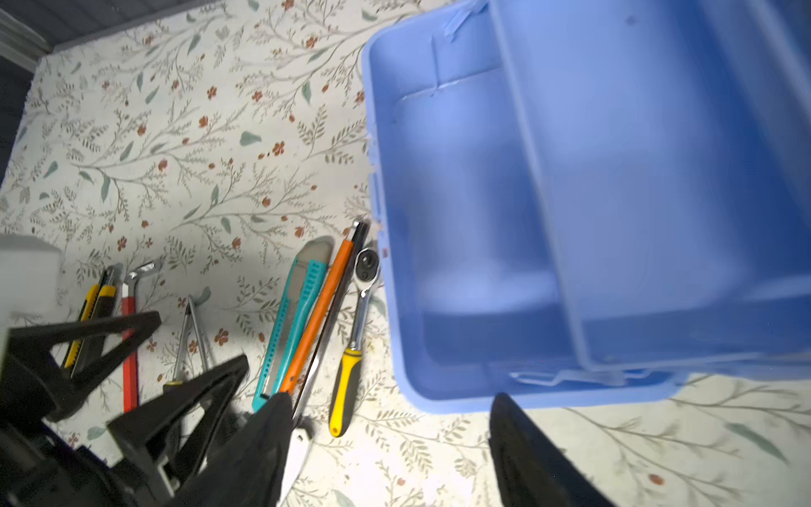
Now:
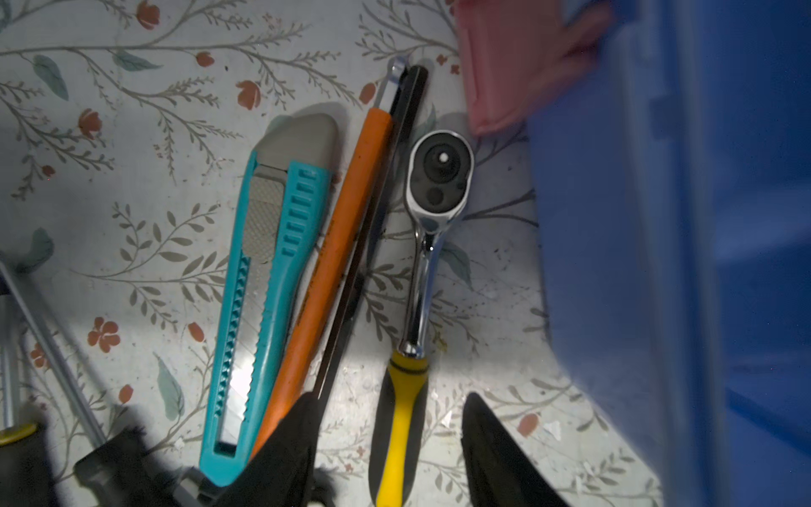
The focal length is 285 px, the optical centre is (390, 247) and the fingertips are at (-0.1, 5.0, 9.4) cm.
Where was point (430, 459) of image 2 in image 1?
[363, 414]
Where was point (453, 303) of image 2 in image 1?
[377, 327]
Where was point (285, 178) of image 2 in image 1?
[307, 266]
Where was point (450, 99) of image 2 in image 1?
[376, 234]
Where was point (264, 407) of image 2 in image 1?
[284, 375]
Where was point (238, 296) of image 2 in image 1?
[282, 318]
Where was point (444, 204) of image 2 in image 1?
[368, 278]
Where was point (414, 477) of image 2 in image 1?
[351, 420]
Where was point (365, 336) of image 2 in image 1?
[336, 342]
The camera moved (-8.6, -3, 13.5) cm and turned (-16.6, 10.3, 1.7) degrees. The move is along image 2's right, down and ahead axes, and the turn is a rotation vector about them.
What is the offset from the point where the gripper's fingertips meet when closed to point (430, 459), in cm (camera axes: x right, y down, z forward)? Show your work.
Same point in image 1: (363, 414)
Lens distortion: small
With the camera's turn undone = (363, 414) rotated by (16.6, -10.3, -1.7) degrees = (319, 321)
Parallax in y = 321 − 459 = -138 px
Pixels from centre = 321 − 247 = 74 px
Depth = (focal length × move down − pixels from centre × move ahead) / parallax = (285 × (-3) − 74 × 13.5) / (-138) = (-855 − 999) / (-138) = -1854 / (-138) = 13.4 cm
Right of the camera ≈ 1.9 cm
Down from the camera ≈ 9.4 cm
Offset = (right, down, depth) − fingertips = (1.9, 9.4, 13.4) − (-0.1, 5.0, 9.4) = (2.0, 4.4, 4.0) cm
Between the fingers? no
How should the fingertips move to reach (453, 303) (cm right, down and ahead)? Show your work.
Same point in image 1: (377, 327)
Lens distortion: small
With the camera's turn undone = (377, 327) rotated by (16.6, -10.3, -1.7) degrees = (327, 244)
Parallax in x = 327 − 453 = -126 px
Pixels from centre = 327 − 390 = -63 px
Depth = (focal length × move right − pixels from centre × move ahead) / parallax = (285 × (-8.6) − (-63) × 13.5) / (-126) = (-2451 − (-850.5)) / (-126) = -1600.5 / (-126) = 12.7 cm
Right of the camera = (x − centre x) × depth / focal length = (453 − 390) × 12.7 / 285 = 2.8 cm
Down from the camera = (y − centre y) × depth / focal length = (303 − 247) × 12.7 / 285 = 2.5 cm
Offset = (right, down, depth) − fingertips = (2.8, 2.5, 12.7) − (-0.1, 5.0, 9.4) = (2.9, -2.5, 3.3) cm
Between the fingers? no
